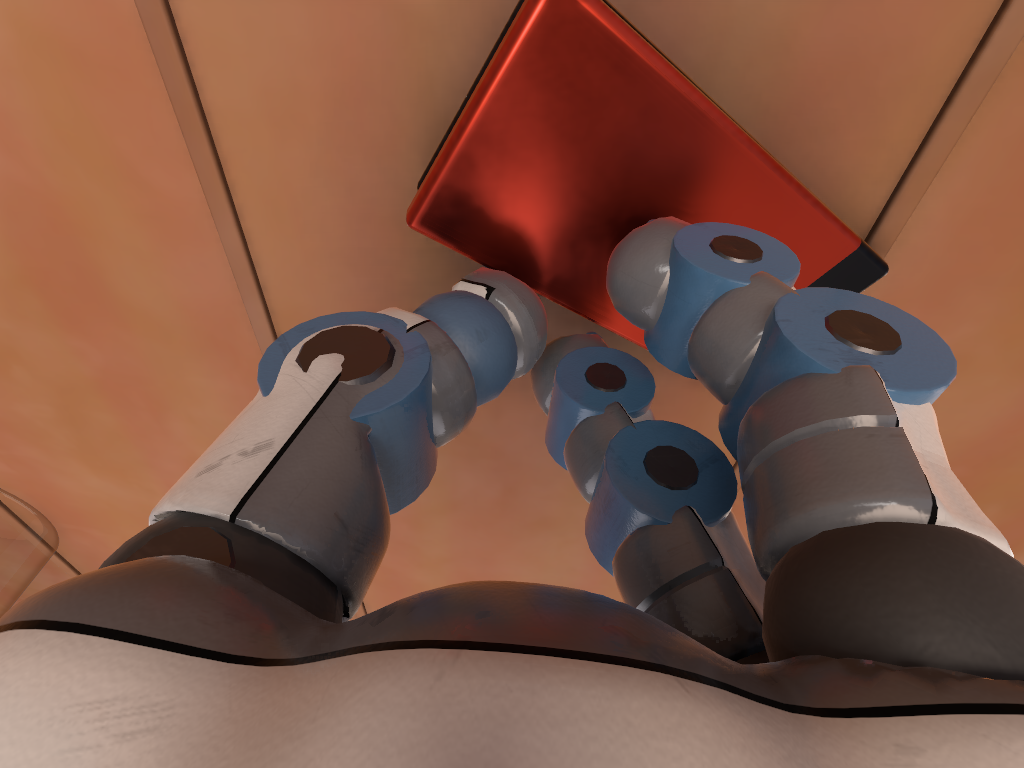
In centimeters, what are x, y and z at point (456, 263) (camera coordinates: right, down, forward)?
(-1.4, -3.1, 13.2)

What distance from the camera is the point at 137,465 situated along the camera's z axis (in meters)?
0.205

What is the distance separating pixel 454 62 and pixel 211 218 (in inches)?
2.90

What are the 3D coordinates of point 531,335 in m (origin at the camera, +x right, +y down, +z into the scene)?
(0.004, -0.010, 0.101)

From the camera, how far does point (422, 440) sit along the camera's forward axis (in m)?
0.084

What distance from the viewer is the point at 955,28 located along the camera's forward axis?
0.091m

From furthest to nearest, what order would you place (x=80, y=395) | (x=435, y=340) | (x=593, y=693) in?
(x=80, y=395) > (x=435, y=340) > (x=593, y=693)

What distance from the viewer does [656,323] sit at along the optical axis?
0.094 meters

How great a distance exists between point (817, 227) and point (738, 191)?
22 mm

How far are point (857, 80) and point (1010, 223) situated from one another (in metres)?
0.054

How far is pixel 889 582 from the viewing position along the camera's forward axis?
0.144 feet

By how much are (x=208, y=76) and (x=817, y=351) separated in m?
0.126

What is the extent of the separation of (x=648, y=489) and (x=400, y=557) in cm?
18.6

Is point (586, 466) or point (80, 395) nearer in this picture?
point (586, 466)

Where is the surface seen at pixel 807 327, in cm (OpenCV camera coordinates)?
(4.0, -0.8, 6.9)

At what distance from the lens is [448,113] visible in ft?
0.352

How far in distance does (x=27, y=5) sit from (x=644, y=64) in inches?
4.75

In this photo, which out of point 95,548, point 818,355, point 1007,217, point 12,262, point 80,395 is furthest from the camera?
point 95,548

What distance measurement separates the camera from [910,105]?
0.328 ft

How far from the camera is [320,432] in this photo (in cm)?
6.7

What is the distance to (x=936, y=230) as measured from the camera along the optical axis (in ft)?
0.383

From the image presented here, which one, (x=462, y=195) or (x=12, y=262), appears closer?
(x=462, y=195)

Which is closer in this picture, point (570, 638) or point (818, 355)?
point (570, 638)
